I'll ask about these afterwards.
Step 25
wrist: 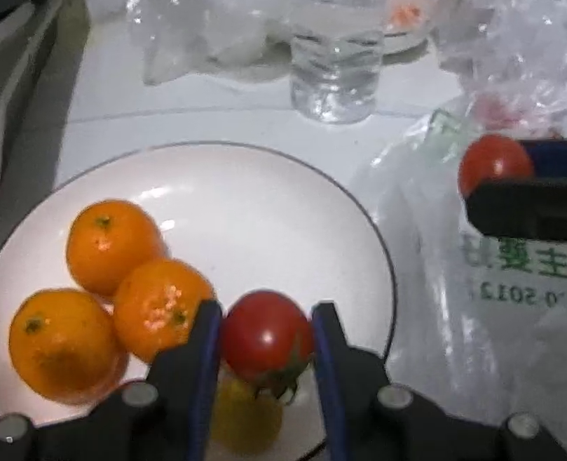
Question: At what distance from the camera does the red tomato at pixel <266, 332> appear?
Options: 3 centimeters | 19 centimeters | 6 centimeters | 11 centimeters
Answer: 11 centimeters

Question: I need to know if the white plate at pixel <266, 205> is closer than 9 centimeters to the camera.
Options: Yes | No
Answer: No

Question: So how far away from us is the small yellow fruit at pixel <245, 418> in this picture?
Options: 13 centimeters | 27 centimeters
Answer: 13 centimeters

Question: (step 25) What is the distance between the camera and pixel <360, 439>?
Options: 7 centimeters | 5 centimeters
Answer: 7 centimeters

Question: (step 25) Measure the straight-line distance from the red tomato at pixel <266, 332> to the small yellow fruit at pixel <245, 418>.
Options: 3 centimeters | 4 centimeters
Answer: 4 centimeters

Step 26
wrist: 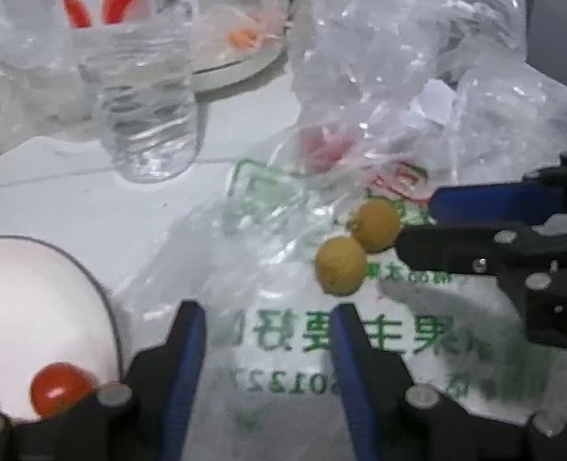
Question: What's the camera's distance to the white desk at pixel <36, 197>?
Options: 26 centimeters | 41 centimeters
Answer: 26 centimeters

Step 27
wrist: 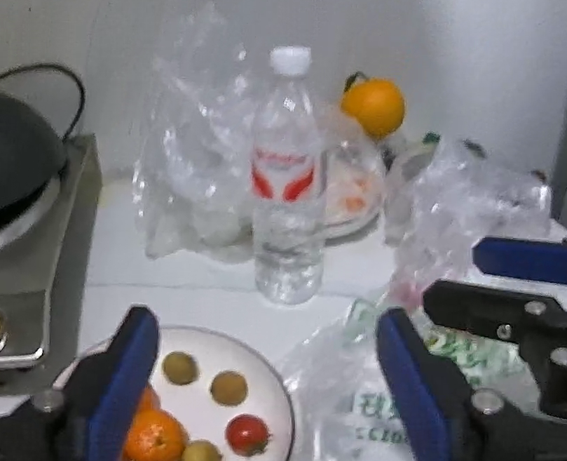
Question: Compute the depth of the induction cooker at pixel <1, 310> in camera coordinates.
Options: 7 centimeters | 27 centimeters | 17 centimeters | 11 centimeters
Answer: 27 centimeters

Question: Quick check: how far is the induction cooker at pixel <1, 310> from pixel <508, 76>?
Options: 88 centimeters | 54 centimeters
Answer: 88 centimeters

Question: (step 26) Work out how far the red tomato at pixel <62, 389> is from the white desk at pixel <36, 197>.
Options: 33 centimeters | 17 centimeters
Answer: 17 centimeters

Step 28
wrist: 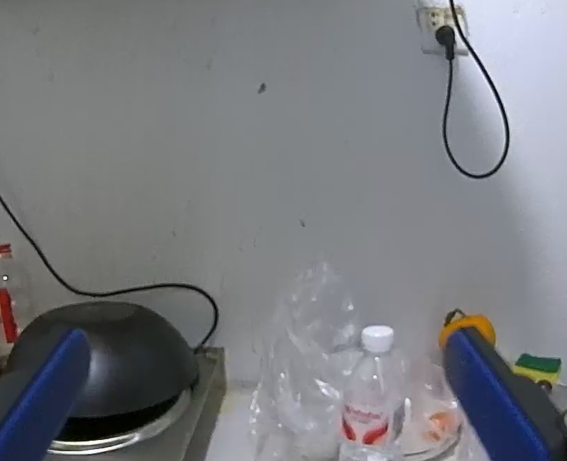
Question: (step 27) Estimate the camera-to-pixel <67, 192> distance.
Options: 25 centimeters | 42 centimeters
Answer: 42 centimeters

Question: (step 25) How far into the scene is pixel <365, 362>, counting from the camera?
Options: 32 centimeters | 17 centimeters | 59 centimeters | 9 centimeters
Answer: 9 centimeters

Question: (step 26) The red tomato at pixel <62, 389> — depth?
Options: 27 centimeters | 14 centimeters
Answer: 14 centimeters

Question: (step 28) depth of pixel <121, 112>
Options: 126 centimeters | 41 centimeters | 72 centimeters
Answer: 72 centimeters

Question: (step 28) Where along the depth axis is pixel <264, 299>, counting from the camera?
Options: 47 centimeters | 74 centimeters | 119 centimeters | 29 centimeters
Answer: 74 centimeters

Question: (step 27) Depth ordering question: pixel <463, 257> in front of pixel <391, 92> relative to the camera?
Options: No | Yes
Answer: Yes

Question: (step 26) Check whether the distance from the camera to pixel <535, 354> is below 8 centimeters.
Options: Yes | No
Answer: No

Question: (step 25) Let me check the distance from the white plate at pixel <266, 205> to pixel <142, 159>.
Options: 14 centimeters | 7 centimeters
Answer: 7 centimeters

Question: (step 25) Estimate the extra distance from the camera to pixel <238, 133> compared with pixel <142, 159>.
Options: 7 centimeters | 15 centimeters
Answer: 7 centimeters

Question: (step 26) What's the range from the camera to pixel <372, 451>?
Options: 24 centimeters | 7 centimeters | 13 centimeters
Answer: 7 centimeters

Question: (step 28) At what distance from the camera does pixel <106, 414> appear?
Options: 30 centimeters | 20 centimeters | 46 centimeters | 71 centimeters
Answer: 46 centimeters

